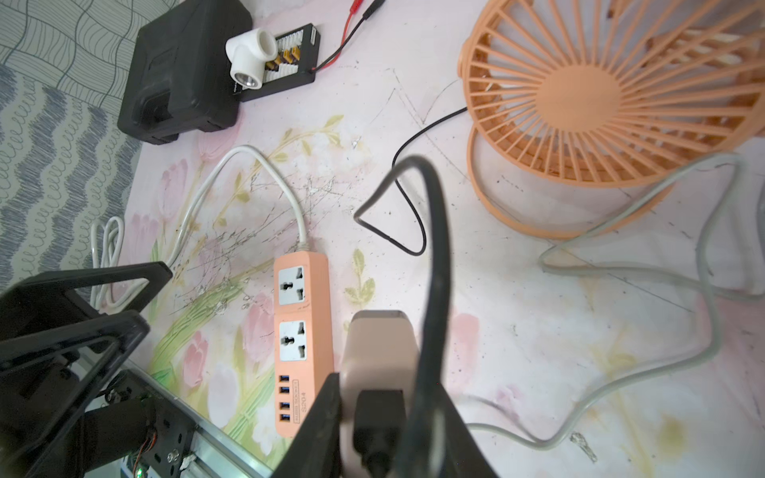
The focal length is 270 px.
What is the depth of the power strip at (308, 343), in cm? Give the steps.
Physical size ≈ 5.5 cm
Opposite edges: (276, 344), (332, 343)
Size in the image = √((332 - 276)² + (344 - 343)²) = 56 px
Depth = focal length · physical size / size in the image = 270 · 5.5 / 56 = 26.5 cm
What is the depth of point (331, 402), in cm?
7.9
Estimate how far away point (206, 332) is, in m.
0.36
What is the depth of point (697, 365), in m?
0.16
